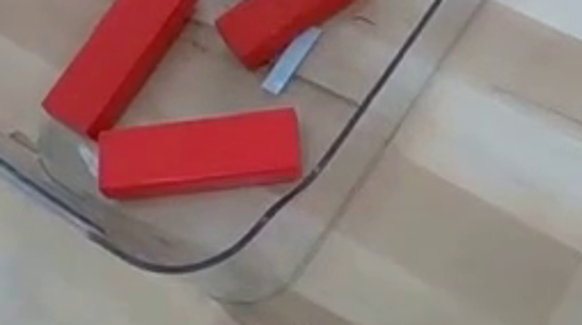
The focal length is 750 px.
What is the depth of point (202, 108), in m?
0.352
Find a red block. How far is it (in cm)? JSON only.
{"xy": [134, 33], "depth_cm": 34.9}
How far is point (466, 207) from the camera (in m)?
0.320
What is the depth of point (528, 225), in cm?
31.4
